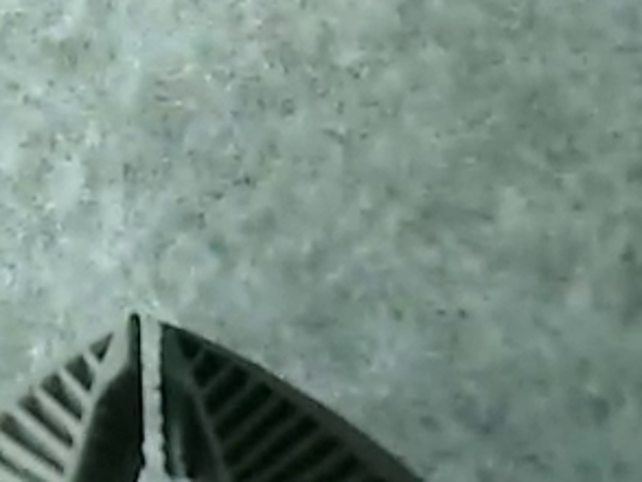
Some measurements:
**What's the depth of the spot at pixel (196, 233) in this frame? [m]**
Depth: 0.147 metres.

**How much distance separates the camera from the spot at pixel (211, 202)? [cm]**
14.7 centimetres.

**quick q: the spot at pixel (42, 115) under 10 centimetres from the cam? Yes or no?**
no

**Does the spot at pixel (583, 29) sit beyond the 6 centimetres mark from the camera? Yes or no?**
yes

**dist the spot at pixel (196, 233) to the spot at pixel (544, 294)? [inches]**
The distance is about 2.0 inches.

